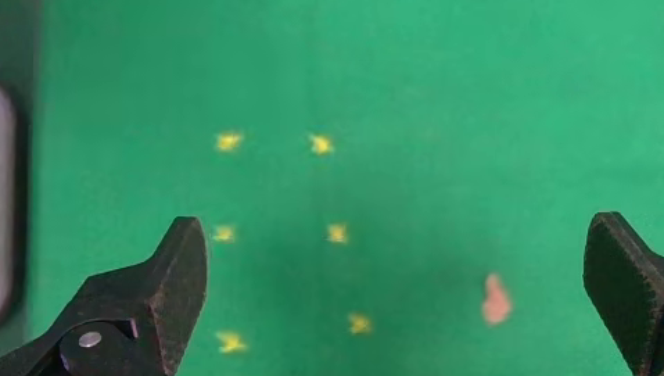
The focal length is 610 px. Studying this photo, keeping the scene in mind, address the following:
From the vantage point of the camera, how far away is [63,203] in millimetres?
428

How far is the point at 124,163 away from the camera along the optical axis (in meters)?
0.433

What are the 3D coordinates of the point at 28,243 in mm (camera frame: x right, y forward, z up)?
(-215, 436, -39)

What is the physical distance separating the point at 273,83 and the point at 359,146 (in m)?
0.077

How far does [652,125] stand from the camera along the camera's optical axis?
441mm

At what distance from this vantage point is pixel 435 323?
0.418m

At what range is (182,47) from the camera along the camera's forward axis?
1.457 feet

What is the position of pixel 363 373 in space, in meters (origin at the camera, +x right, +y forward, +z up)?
(0.022, 0.413, -0.128)

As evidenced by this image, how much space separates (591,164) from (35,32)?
0.418 meters

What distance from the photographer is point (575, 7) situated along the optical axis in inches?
17.81

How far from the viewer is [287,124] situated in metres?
0.437

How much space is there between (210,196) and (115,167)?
0.069 metres

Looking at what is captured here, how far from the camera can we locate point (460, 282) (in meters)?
0.423

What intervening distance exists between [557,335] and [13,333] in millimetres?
383

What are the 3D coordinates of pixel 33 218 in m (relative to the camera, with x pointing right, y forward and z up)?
(-0.206, 0.427, -0.021)

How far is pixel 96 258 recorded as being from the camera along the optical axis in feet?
1.387

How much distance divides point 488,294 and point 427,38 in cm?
19.2

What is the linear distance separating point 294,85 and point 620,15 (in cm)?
25.4
